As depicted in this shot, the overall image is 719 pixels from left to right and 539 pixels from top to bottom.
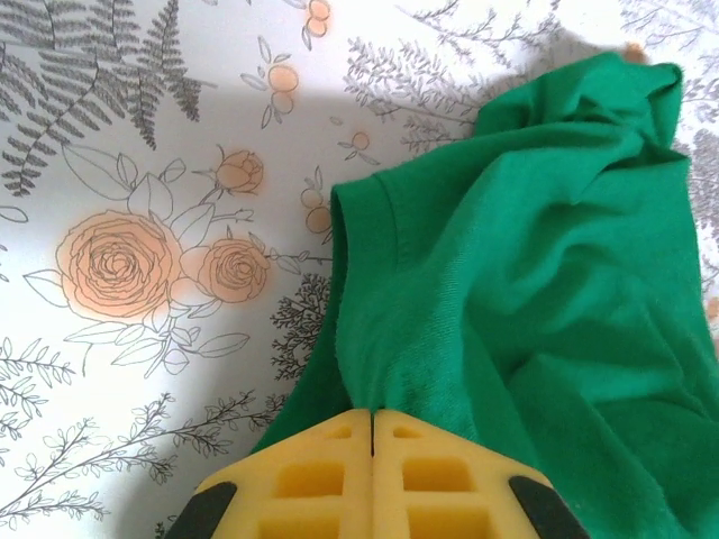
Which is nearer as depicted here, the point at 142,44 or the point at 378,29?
the point at 142,44

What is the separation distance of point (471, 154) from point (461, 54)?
0.077m

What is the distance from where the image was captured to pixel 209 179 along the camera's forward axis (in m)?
0.172

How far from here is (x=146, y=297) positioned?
6.40 inches

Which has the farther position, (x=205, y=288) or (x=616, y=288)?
(x=616, y=288)

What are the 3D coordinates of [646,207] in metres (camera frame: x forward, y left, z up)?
(0.236, -0.154, 0.034)

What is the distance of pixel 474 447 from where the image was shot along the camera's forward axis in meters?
0.073

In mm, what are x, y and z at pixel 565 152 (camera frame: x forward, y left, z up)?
(199, -93, 54)

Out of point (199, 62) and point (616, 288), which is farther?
point (616, 288)

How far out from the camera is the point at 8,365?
0.144 metres

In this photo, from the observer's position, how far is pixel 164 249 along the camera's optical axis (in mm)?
165

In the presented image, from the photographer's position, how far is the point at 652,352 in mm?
209

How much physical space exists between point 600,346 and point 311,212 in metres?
0.146

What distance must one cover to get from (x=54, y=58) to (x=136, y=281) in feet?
0.261

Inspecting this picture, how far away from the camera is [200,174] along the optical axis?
0.170 meters

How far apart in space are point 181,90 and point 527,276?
0.518 ft

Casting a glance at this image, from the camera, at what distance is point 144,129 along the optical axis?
16.0cm
